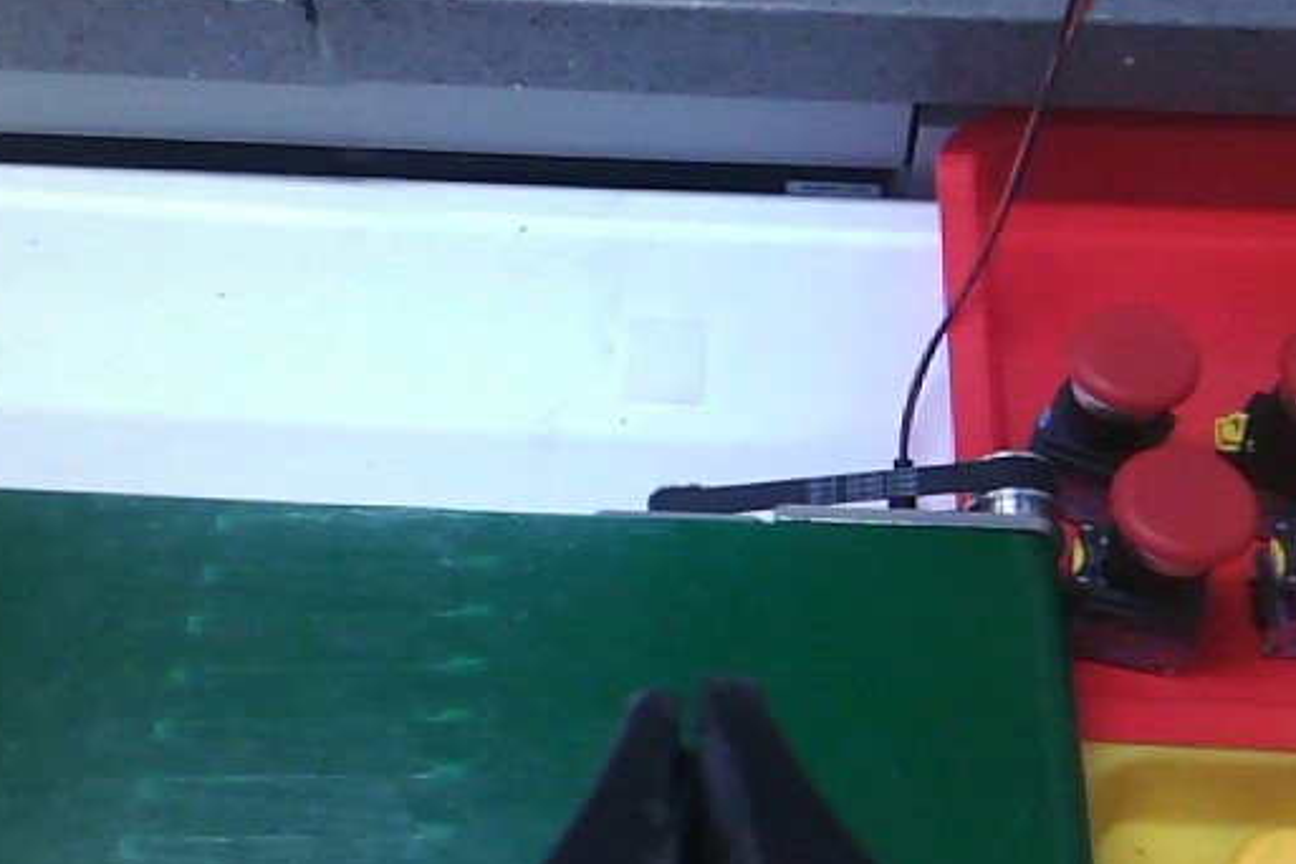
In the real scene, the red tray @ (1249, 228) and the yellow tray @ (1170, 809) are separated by 24.1 cm, point to point.
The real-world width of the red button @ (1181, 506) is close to 3.7 cm.
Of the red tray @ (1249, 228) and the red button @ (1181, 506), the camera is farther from the red tray.
